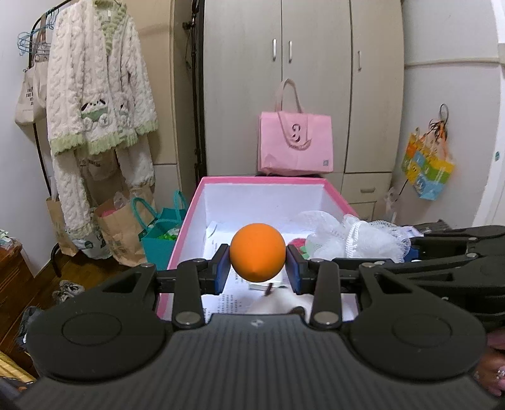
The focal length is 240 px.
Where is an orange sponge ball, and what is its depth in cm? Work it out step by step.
Location: (257, 252)
Opposite edges: (229, 253), (286, 253)
Apparent span = 286 - 229 = 57 px
Physical span: about 3.4 cm
Distance = focal length * physical span / apparent span = 240 * 3.4 / 57 = 14.3 cm
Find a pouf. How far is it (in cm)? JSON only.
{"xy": [353, 236], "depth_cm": 16.8}
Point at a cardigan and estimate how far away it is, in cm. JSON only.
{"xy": [98, 104], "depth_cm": 65.7}
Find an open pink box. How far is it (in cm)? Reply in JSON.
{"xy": [265, 180], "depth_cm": 37.8}
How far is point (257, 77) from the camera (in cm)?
94.9
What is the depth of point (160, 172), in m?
1.202
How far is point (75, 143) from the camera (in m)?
0.574
